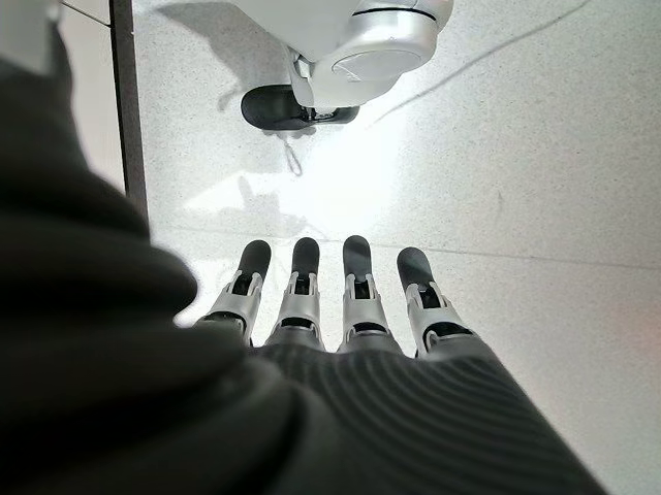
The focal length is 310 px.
What's the depth to the surface at (105,52)?
Answer: Maybe 0.371m.
Tell me the distance from the viewpoint to the surface at (239,22).
Answer: That's 0.447m.
Tell me the distance between the camera and the surface at (355,198).
Answer: It's roughly 0.525m from the lens.
What distance separates the surface at (142,59) from the camera?
Answer: 0.465m.
The surface at (398,250) — depth?
Answer: 0.545m from the camera.
